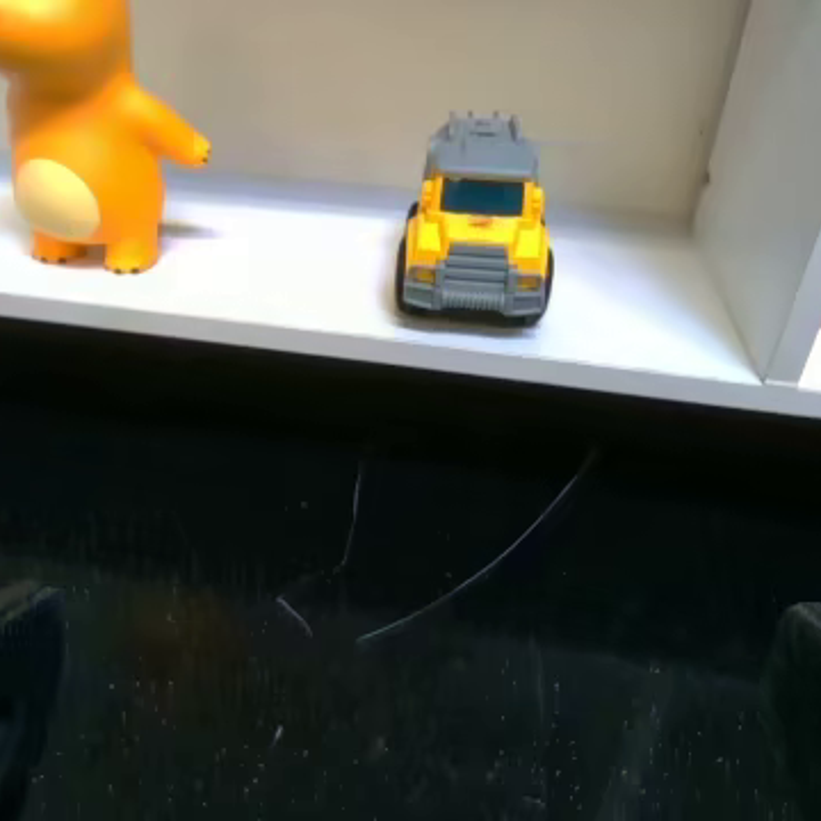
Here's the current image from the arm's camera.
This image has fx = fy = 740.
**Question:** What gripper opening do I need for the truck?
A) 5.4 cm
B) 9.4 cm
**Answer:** A)

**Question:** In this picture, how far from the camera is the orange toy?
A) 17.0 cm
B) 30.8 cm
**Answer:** B)

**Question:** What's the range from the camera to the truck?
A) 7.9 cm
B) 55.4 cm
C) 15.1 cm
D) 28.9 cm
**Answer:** D)

